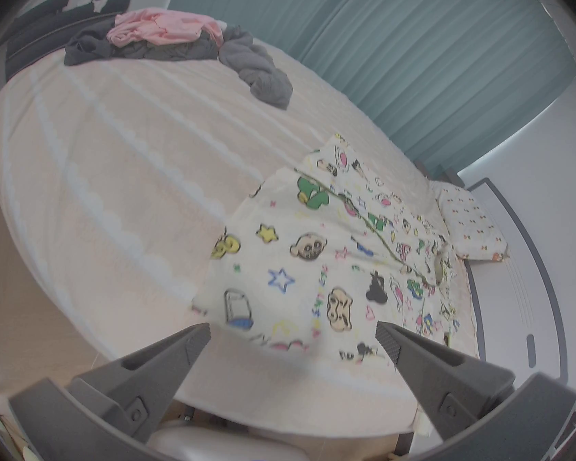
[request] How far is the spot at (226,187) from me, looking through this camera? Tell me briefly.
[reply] Approximately 18.7 cm.
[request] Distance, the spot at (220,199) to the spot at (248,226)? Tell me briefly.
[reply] roughly 4.1 cm
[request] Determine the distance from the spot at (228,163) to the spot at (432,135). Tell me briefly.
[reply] I'd say 178.2 cm.
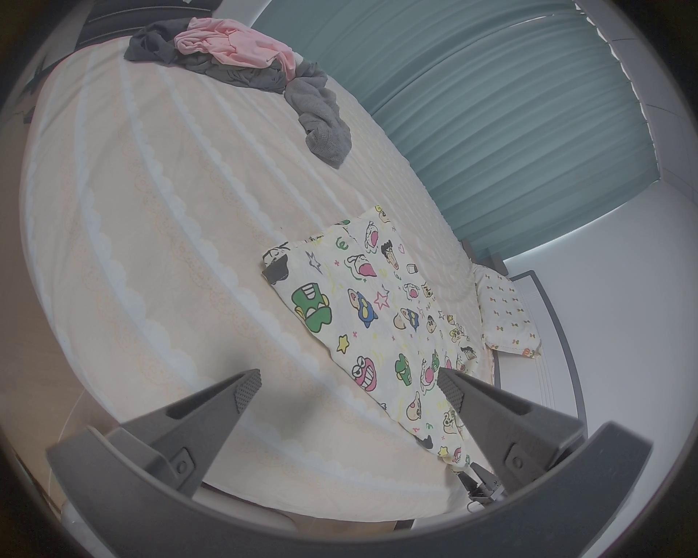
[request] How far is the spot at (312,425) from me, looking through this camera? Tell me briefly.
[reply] Approximately 15.1 cm.
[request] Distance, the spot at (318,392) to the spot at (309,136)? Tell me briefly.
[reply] roughly 43.3 cm
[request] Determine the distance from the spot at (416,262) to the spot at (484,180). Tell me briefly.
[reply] I'd say 135.0 cm.
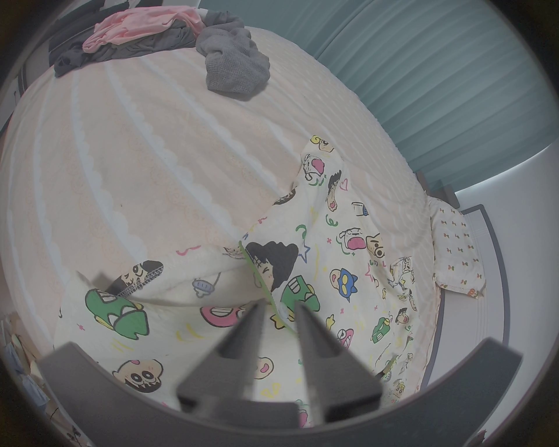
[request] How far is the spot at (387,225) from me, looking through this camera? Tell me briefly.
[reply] Approximately 30.7 cm.
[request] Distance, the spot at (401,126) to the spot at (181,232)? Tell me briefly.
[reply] roughly 154.3 cm
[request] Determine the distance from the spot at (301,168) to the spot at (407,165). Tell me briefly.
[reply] I'd say 106.8 cm.
